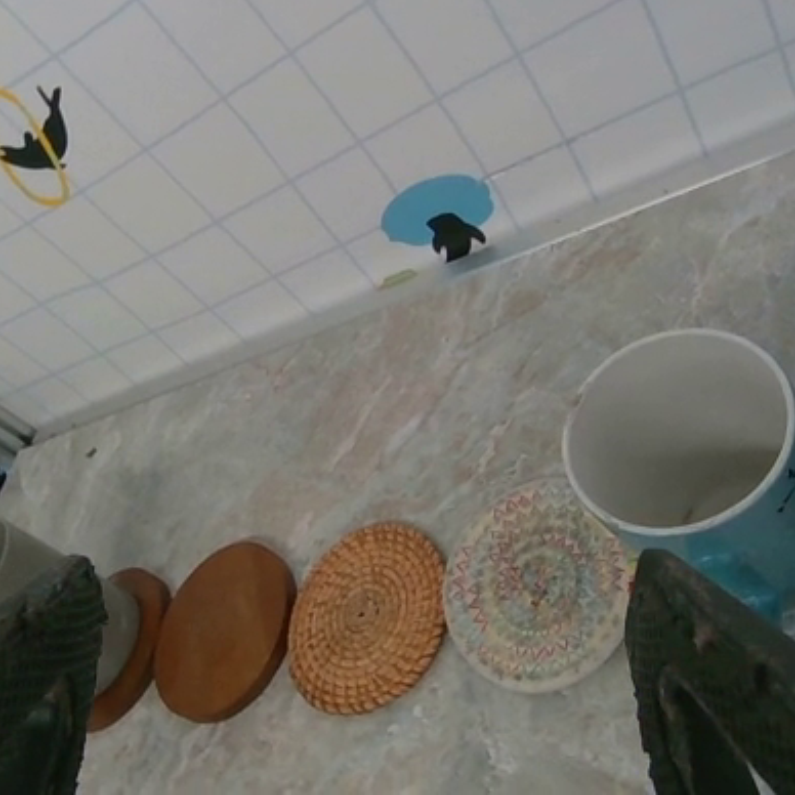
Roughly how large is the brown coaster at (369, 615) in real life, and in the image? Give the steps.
Physical size ≈ 10.4 cm
Edges: (366, 527), (366, 712)
Size in the image = 712 - 527 = 185 px
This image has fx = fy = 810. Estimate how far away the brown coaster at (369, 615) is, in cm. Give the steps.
Depth = focal length · physical size / size in the image = 810 · 10.4 / 185 = 45.5 cm
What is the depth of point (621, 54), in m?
0.50
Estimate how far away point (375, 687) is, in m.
0.41
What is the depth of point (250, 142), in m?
0.58
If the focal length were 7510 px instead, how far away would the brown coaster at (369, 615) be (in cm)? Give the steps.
Depth = focal length · physical size / size in the image = 7510 · 10.4 / 185 = 422.2 cm
